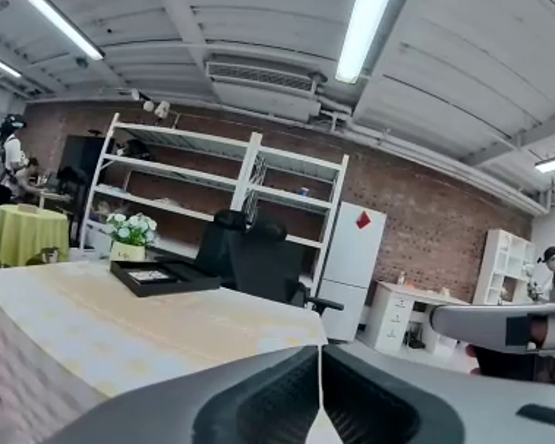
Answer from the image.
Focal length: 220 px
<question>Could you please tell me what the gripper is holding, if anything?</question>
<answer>Nothing; it is empty.</answer>
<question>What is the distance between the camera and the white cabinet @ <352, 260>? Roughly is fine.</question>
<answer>2.2 metres</answer>
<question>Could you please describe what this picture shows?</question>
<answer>A wide, tilted view from a gripper shows a workshop-like room with a cloth-covered table holding a potted plant with white flowers and a black tray, with black office chairs, white shelves, a white fridge and a brick wall behind it.</answer>
